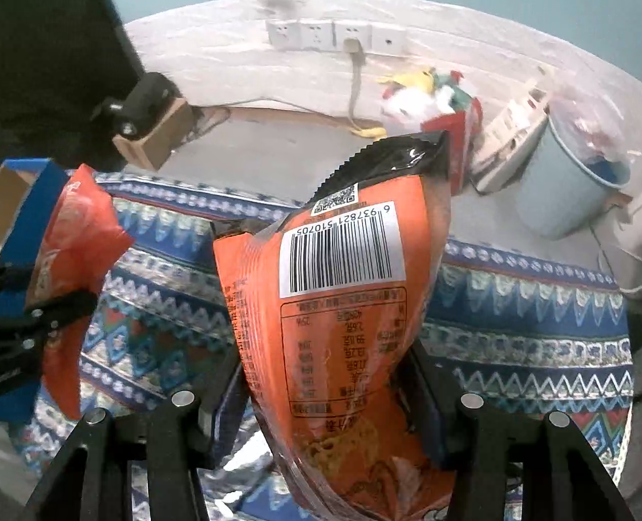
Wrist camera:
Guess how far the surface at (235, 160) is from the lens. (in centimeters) 83.8 centimeters.
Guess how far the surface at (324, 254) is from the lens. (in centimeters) 8.3 centimeters.
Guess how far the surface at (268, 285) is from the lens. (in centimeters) 8.5 centimeters.
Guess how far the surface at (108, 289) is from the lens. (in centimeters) 27.3 centimeters.
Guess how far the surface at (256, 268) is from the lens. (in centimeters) 9.0 centimeters.
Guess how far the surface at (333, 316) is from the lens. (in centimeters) 7.8 centimeters.
